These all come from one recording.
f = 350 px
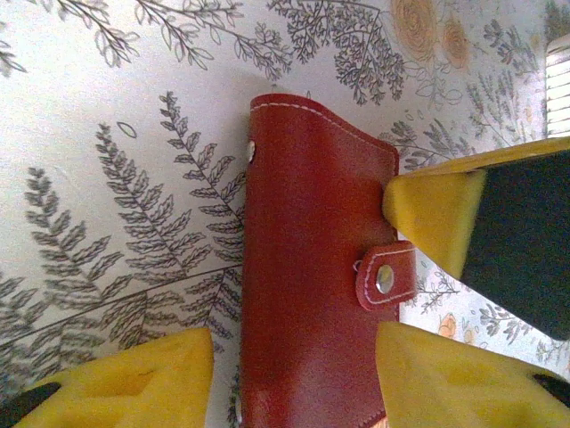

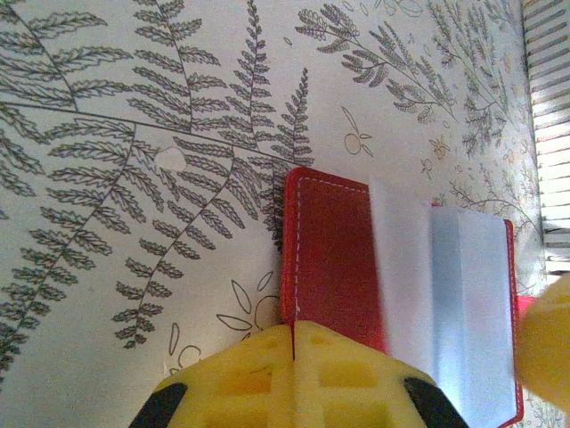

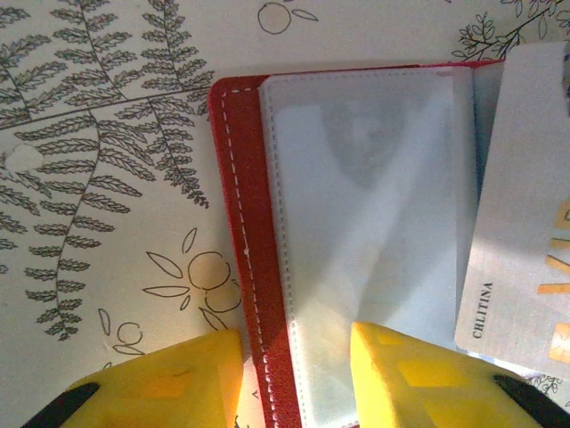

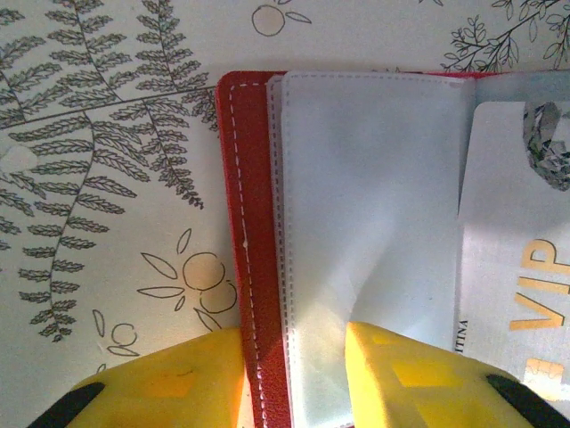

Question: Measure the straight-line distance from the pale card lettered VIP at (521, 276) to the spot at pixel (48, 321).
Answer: 124 millimeters

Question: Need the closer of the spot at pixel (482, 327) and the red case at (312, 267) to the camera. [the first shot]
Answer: The red case at (312, 267)

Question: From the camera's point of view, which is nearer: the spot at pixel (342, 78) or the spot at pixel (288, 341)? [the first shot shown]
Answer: The spot at pixel (288, 341)

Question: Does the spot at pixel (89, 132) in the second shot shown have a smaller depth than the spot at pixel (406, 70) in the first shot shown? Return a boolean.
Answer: True

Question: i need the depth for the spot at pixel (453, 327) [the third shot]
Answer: 102 millimeters

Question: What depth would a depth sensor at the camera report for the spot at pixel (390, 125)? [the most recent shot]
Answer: 88 millimeters

